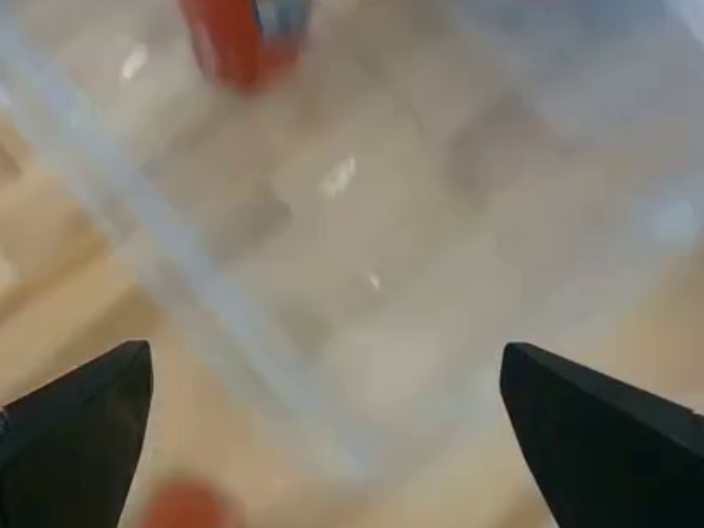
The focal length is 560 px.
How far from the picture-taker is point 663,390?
0.336 m

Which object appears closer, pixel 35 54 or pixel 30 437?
pixel 30 437

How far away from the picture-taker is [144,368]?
0.315 ft

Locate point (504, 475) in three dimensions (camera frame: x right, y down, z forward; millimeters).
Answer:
(82, 115, 315)

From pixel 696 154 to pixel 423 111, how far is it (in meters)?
0.164

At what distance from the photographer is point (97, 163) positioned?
29.1cm

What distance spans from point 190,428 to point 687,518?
10.11 inches

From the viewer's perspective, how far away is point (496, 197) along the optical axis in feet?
1.083

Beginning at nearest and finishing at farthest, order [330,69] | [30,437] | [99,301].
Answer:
[30,437]
[99,301]
[330,69]

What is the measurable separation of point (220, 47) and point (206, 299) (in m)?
0.129

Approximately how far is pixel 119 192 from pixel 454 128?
0.192 meters

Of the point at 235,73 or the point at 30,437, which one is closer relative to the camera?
the point at 30,437

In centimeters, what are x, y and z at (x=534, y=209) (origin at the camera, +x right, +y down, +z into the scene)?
(10.2, -3.1, 33.3)

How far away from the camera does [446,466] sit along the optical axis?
1.017 feet

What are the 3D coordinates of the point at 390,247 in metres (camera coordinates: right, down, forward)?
(0.020, -0.009, 0.316)

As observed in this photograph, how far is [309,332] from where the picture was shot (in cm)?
30.3

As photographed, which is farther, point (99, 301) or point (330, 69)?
point (330, 69)

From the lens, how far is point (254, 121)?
0.309 m

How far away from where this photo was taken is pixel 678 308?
0.342 m

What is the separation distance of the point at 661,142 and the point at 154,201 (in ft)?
0.968

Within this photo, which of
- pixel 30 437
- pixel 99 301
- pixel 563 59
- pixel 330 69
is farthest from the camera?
pixel 563 59

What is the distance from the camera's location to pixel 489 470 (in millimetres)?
314

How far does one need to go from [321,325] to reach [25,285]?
0.529 ft
